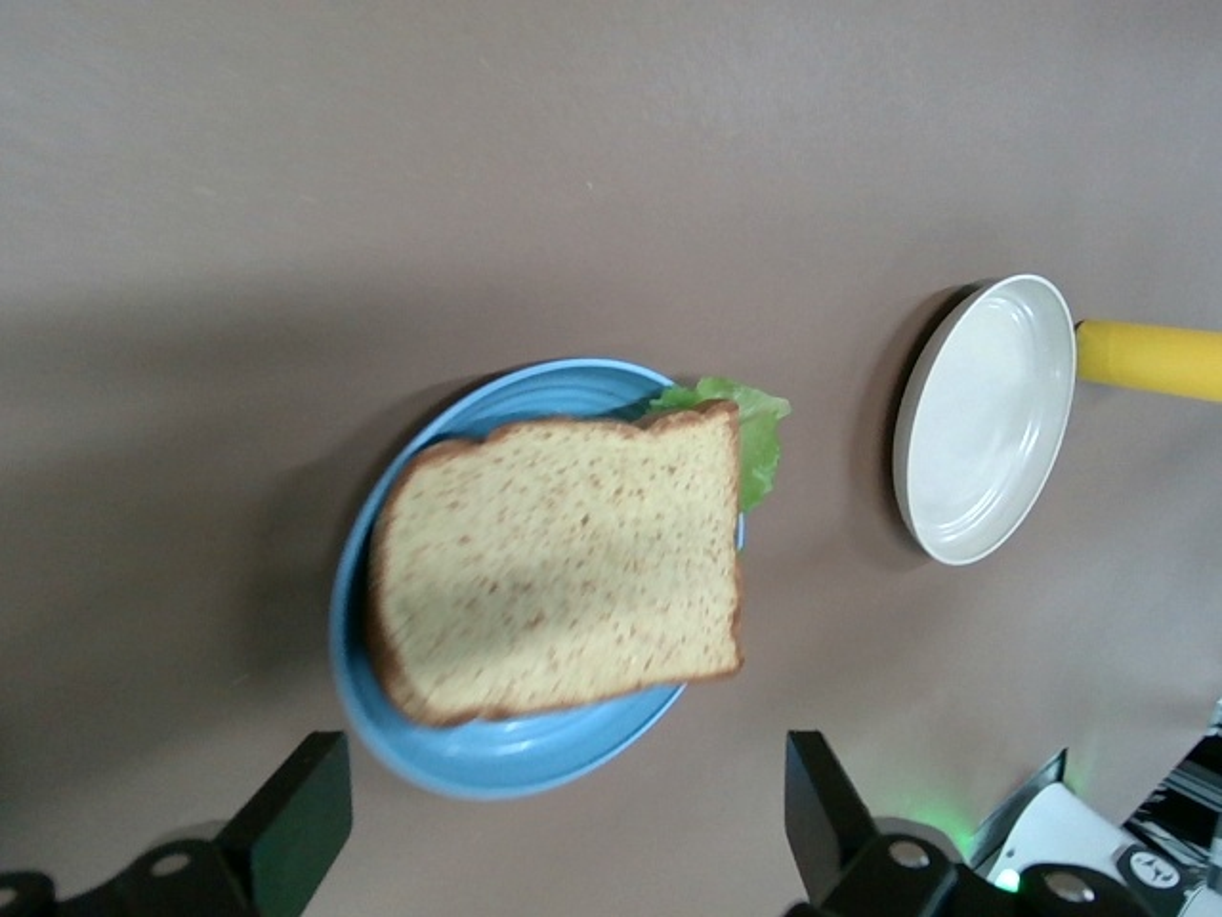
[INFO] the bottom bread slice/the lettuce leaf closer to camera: The bottom bread slice
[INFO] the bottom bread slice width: 15.7 cm
